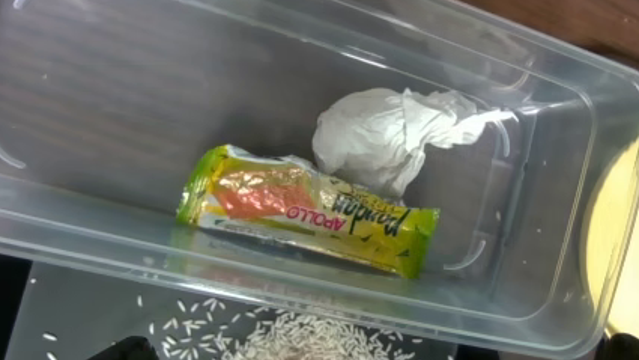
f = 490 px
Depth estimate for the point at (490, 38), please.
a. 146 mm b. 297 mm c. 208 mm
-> c.
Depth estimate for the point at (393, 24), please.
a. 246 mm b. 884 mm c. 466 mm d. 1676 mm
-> a.
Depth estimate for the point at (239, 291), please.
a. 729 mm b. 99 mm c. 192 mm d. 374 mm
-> c.
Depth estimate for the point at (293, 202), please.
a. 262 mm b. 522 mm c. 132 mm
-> a.
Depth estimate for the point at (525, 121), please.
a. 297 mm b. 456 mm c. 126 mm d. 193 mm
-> a.
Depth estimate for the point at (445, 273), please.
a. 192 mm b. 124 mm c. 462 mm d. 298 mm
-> d.
